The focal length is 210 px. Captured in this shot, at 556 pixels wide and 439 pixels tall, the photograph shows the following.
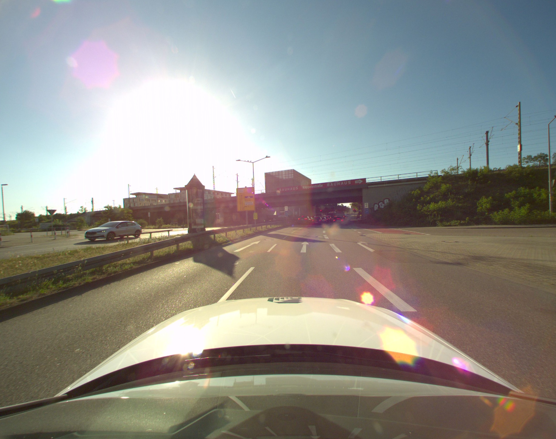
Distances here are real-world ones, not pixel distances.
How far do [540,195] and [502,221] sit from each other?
6774 millimetres

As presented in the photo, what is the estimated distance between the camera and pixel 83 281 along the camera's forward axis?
185 inches

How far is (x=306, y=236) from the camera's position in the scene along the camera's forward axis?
685 inches

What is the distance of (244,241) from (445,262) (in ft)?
34.9

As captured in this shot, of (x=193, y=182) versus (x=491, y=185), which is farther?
(x=491, y=185)

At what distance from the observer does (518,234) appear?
526 inches

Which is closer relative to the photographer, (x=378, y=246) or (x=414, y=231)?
(x=378, y=246)

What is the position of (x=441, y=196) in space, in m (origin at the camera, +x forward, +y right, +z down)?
(26.33, 20.17, -2.78)

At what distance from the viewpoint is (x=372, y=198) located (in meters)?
36.0

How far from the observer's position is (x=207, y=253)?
9283 mm

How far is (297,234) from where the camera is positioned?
19507 mm

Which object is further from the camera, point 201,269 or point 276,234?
point 276,234

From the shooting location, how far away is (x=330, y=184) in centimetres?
3921

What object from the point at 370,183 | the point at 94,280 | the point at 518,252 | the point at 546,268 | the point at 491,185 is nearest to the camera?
the point at 94,280

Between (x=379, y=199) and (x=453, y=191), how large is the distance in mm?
10294

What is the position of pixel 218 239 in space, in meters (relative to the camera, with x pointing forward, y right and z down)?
(14.02, -4.30, 1.43)

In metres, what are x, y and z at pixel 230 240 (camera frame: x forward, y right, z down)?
(14.26, -3.52, 1.51)

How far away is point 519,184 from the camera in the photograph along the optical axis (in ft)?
79.1

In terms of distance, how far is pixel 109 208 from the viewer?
57358 mm

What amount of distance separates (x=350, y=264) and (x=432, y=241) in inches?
322

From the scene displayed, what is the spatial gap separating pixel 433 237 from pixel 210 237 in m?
15.0

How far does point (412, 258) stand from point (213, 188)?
5135 centimetres

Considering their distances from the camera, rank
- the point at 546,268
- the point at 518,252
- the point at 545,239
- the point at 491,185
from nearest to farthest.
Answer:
the point at 546,268 → the point at 518,252 → the point at 545,239 → the point at 491,185
